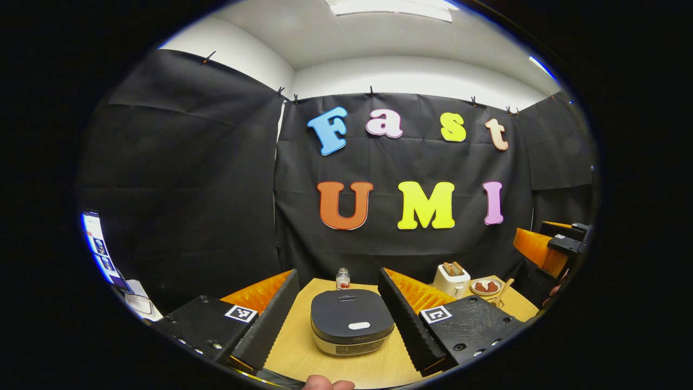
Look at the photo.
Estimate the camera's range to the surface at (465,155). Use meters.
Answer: 0.821 m.
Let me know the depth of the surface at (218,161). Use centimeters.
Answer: 61.0 cm.
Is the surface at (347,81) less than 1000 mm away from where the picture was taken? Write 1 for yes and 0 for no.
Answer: 0
